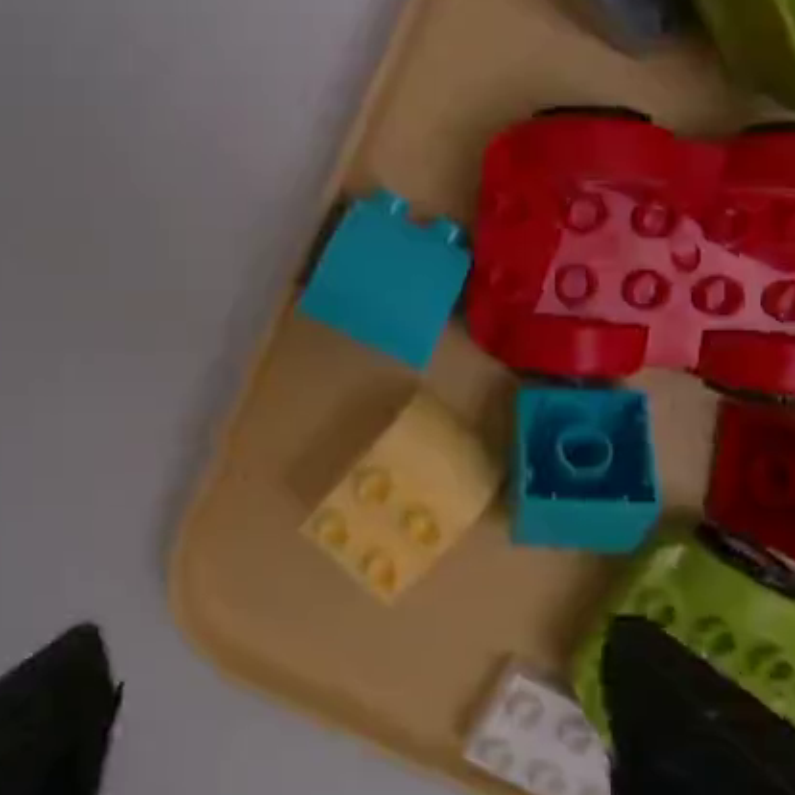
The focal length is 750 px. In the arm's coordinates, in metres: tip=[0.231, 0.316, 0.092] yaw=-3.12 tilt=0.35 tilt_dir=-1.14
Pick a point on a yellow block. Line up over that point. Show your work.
Yellow block: at (402, 500)
Spot straight below the gripper: (415, 470)
Error right in the picture ≈ -0.004 m
Error up in the picture ≈ -0.008 m
Picture right, in the arm's axes = (cos(yaw), sin(yaw)) = (cos(-3.12), sin(-3.12)) = (-1.000, -0.022)
Picture up, in the arm's axes = (-sin(yaw), cos(yaw)) = (0.022, -1.000)
Move = error right · picture right + error up · picture up = -0.004 · (-1.000, -0.022) + (-0.008) · (0.022, -1.000) = (0.004, 0.008) m
Goal = tip + move = (0.231, 0.316) + (0.004, 0.008) = (0.235, 0.324) m
Distance to move = √(0.004² + 0.008²) = 0.009 m
Lined up already (within 0.02 m)? 0.009 < 0.02, so yes
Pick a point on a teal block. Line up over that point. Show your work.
Teal block: at (584, 469)
Spot straight below the gripper: (415, 470)
Error right in the picture ≈ 0.041 m
Error up in the picture ≈ 0.002 m
Picture right, in the arm's axes = (cos(yaw), sin(yaw)) = (cos(-3.12), sin(-3.12)) = (-1.000, -0.022)
Picture up, in the arm's axes = (-sin(yaw), cos(yaw)) = (0.022, -1.000)
Move = error right · picture right + error up · picture up = 0.041 · (-1.000, -0.022) + 0.002 · (0.022, -1.000) = (-0.041, -0.003) m
Goal = tip + move = (0.231, 0.316) + (-0.041, -0.003) = (0.190, 0.313) m
Distance to move = √((-0.041)² + (-0.003)²) = 0.041 m
Lined up already (within 0.02 m)? 0.041 ≥ 0.02, so no
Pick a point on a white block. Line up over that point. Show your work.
White block: at (542, 749)
Spot straight below the gripper: (415, 470)
Error right in the picture ≈ 0.035 m
Error up in the picture ≈ -0.087 m
Picture right, in the arm's axes = (cos(yaw), sin(yaw)) = (cos(-3.12), sin(-3.12)) = (-1.000, -0.022)
Picture up, in the arm's axes = (-sin(yaw), cos(yaw)) = (0.022, -1.000)
Move = error right · picture right + error up · picture up = 0.035 · (-1.000, -0.022) + (-0.087) · (0.022, -1.000) = (-0.037, 0.086) m
Goal = tip + move = (0.231, 0.316) + (-0.037, 0.086) = (0.194, 0.402) m
Distance to move = √((-0.037)² + 0.086²) = 0.094 m
Lined up already (within 0.02 m)? 0.094 ≥ 0.02, so no
